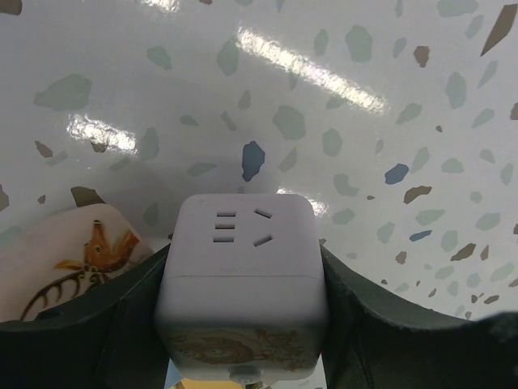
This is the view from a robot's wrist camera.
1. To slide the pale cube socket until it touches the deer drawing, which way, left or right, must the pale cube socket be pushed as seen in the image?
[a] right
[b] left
[b]
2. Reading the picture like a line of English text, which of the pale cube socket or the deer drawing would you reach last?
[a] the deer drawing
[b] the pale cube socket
[b]
